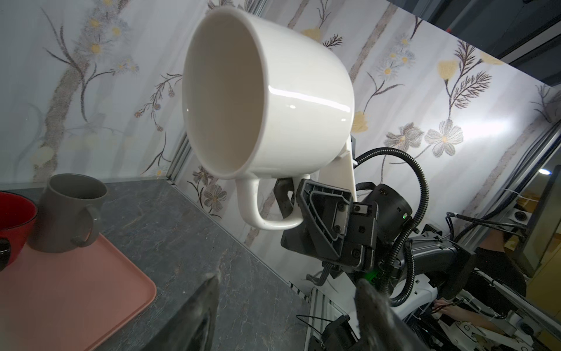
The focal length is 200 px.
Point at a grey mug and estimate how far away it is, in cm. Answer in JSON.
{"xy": [63, 224], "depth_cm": 33.9}
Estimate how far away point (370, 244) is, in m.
0.181
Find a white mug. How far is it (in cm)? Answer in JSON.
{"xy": [269, 96], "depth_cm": 8.8}
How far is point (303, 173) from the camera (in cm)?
13.7
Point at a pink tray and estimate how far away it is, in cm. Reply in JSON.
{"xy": [73, 295], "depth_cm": 32.0}
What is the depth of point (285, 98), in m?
0.094
